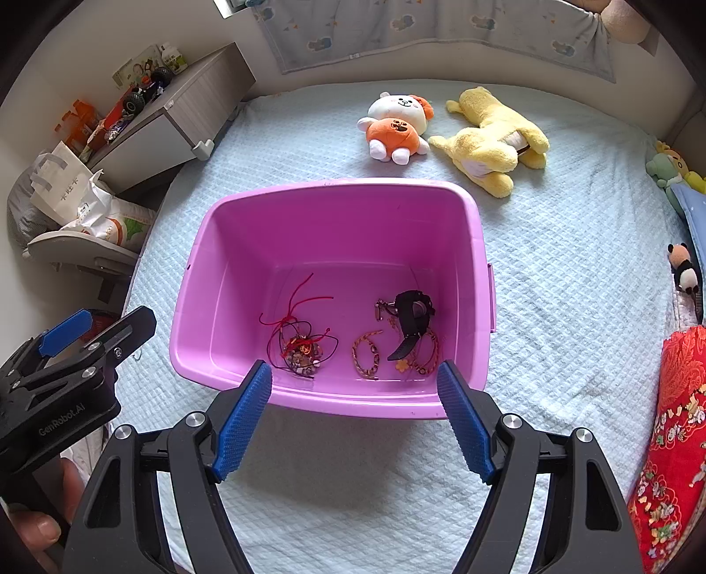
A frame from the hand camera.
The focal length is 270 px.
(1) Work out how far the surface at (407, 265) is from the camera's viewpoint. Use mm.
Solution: It's about 452 millimetres away.
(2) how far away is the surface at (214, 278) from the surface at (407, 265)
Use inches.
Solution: ~12 inches
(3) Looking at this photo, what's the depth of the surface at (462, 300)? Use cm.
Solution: It's about 29 centimetres away.
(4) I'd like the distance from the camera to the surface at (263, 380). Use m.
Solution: About 0.11 metres from the camera.
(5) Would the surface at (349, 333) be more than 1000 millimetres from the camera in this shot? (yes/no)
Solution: no
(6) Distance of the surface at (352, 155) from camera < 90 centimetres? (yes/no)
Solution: yes
